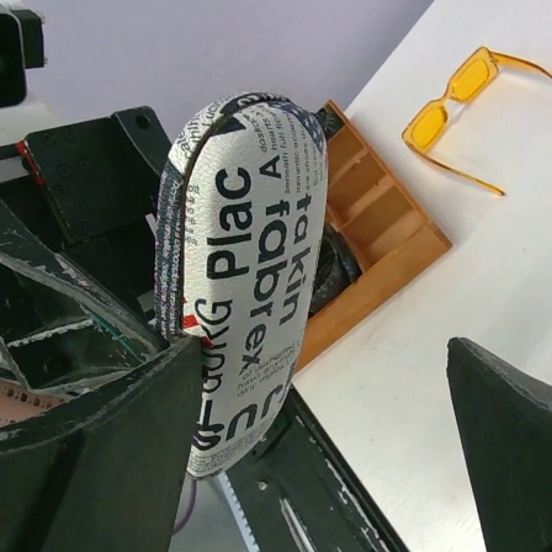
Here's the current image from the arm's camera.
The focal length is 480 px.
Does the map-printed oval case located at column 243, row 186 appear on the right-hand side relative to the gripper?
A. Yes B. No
B. No
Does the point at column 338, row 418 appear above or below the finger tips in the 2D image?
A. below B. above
A. below
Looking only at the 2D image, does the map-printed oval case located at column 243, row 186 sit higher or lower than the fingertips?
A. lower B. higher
B. higher
